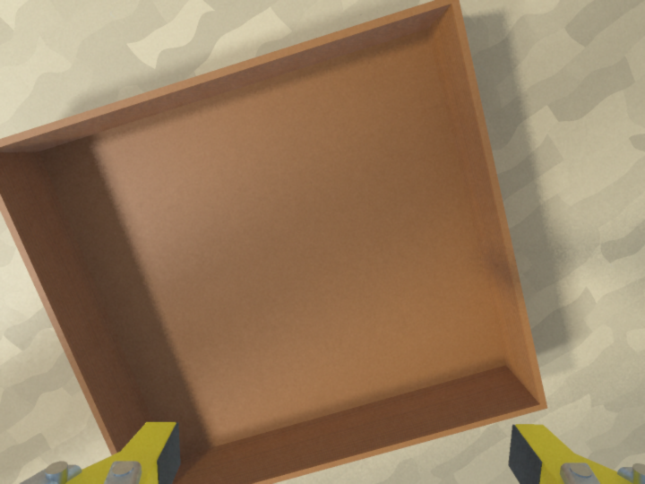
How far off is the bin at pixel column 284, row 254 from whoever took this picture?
12.6 inches

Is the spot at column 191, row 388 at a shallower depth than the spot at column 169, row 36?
no

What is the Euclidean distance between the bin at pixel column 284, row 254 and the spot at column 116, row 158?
5.1 inches

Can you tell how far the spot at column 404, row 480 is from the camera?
14.3 inches

